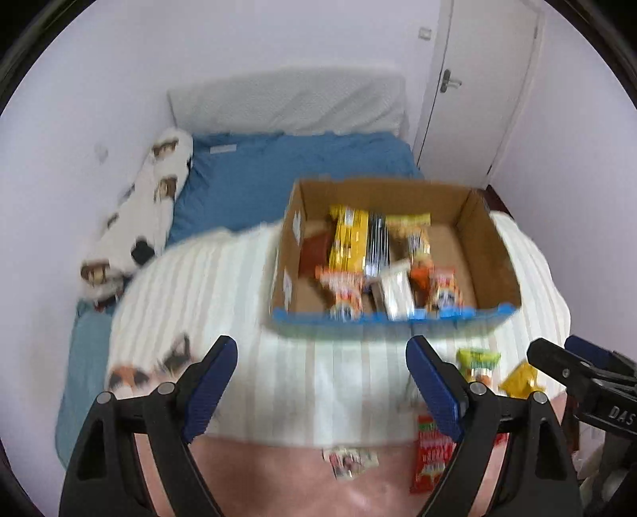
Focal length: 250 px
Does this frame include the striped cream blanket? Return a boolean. True
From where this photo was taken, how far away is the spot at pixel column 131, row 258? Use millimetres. 699 mm.
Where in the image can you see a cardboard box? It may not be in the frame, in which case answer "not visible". column 489, row 247
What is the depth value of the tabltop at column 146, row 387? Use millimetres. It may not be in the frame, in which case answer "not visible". not visible
